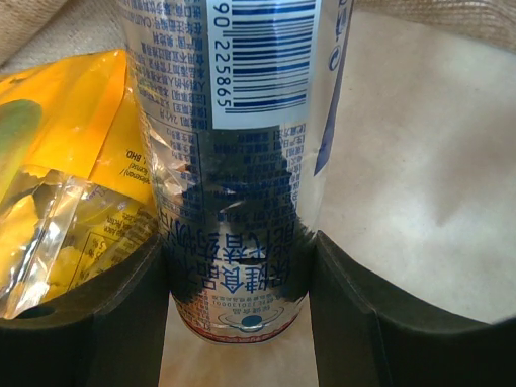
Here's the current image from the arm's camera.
If the mango snack bag @ x=36, y=197 were picked up and set down at the metal can @ x=237, y=24, it would have traveled across the image to the right.
In image terms, the vertical direction the metal can @ x=237, y=24 must move to reach the mango snack bag @ x=36, y=197 is down.
toward the metal can @ x=237, y=24, the camera-relative depth direction for the mango snack bag @ x=36, y=197: closer
